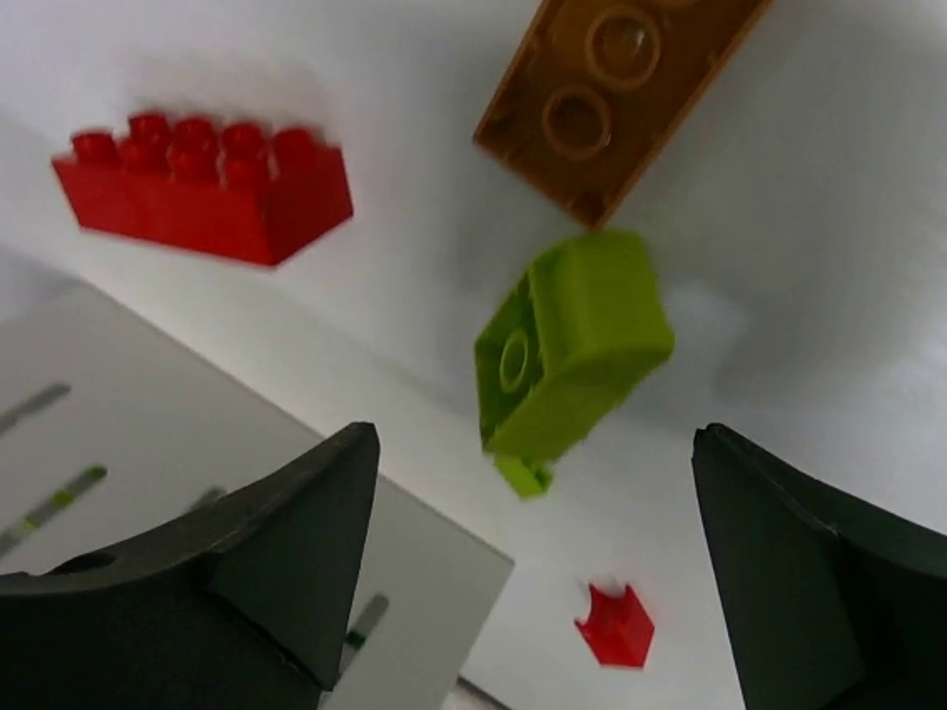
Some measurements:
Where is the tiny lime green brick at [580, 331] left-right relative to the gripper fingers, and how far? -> The side offset from the fingertips to the tiny lime green brick at [580, 331] works out to 0.9 centimetres to the right.
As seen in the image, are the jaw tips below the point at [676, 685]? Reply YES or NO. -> NO.
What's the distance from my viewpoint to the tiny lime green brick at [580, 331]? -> The tiny lime green brick at [580, 331] lies at roughly 12.6 centimetres from the camera.
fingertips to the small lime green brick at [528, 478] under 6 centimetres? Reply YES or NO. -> YES
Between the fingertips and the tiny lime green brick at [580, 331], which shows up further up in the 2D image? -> The tiny lime green brick at [580, 331] is further up in the 2D image.
